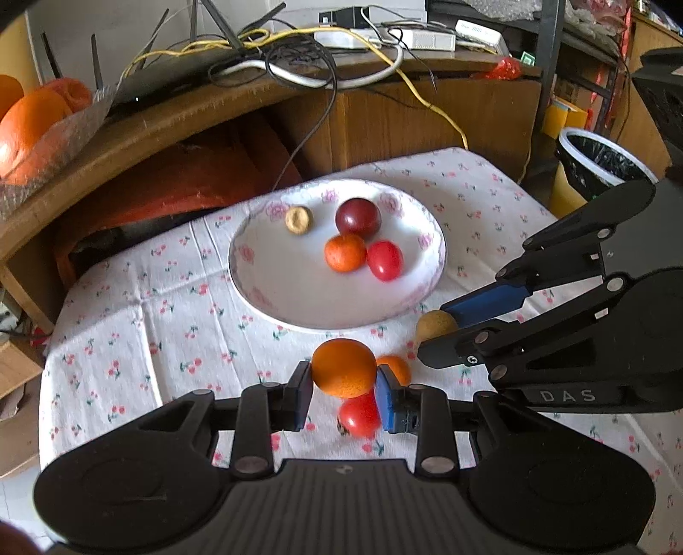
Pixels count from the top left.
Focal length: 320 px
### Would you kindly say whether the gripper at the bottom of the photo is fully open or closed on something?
The gripper is closed on something.

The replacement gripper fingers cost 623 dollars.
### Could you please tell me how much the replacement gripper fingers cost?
623 dollars

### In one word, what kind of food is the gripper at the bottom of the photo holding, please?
Fruit

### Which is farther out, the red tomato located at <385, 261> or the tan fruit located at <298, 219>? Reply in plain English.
The tan fruit is further away.

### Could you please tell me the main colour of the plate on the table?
The plate is mainly white.

